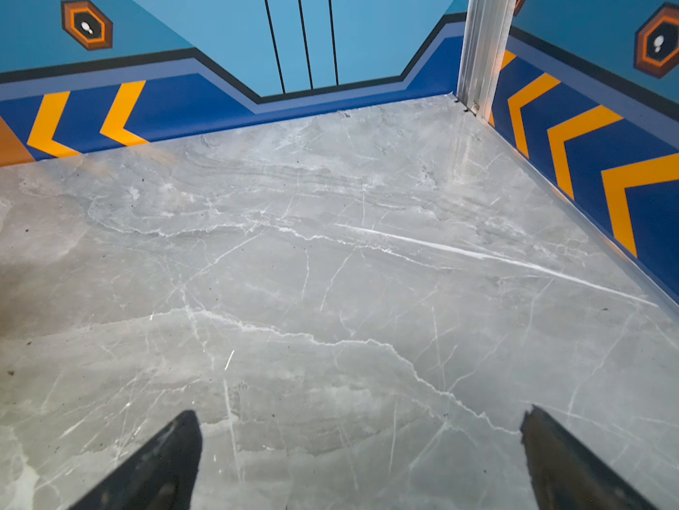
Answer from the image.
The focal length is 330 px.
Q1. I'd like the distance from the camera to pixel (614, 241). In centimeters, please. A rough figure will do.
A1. 30 cm

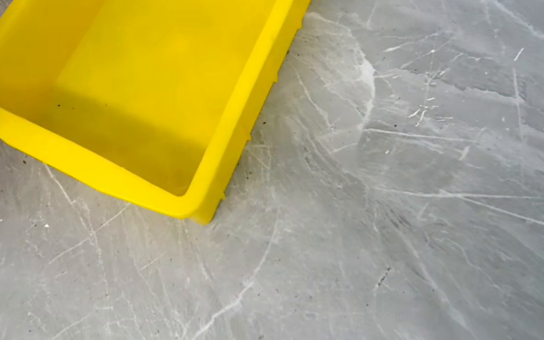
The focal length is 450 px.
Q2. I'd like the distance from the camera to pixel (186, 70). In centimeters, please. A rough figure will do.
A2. 34 cm

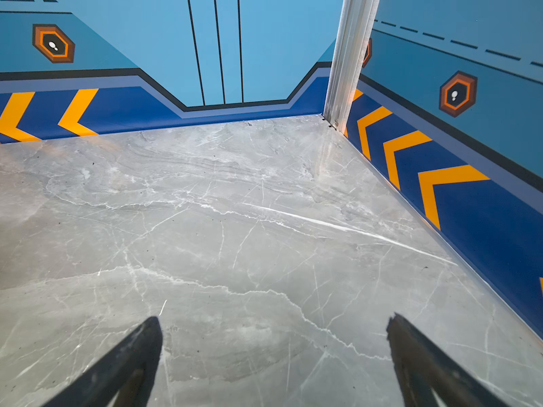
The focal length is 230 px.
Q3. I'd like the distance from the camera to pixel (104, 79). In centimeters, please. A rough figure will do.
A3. 36 cm

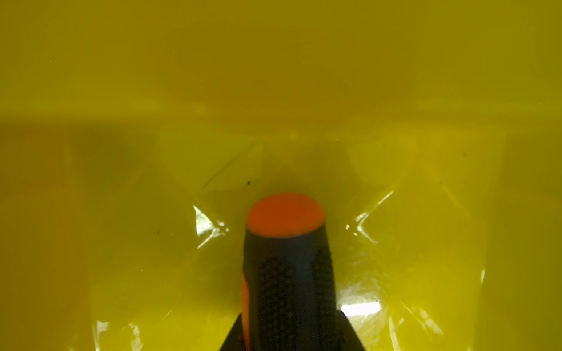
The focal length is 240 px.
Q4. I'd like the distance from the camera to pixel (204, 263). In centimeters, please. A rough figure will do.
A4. 10 cm

